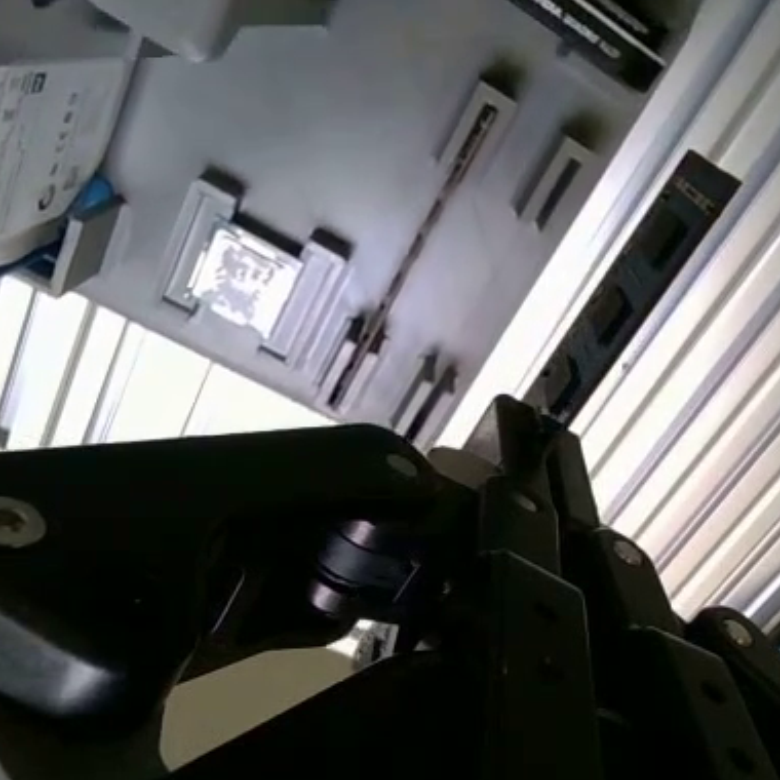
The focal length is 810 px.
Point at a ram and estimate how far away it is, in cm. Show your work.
Location: (645, 269)
Edge pixels: (551, 411), (714, 167)
Span in the image = √((714 − 551)² + (411 − 167)²) = 293 px
Real span ≈ 5.1 cm
Depth = focal length × real span / span in the image = 810 × 5.1 / 293 = 14.1 cm
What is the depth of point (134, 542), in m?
0.077
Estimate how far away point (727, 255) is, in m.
0.341
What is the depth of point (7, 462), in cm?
7.7
